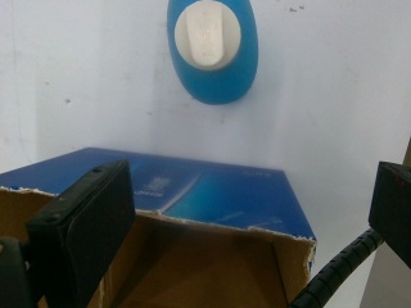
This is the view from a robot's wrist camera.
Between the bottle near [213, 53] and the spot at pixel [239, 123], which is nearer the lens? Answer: the bottle near [213, 53]
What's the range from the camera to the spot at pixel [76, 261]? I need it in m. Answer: 0.07 m
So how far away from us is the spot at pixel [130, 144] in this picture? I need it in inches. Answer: 14 in
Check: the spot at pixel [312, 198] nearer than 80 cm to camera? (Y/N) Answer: Y
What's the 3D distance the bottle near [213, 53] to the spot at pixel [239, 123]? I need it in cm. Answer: 21 cm
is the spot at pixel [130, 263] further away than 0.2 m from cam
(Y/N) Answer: Y
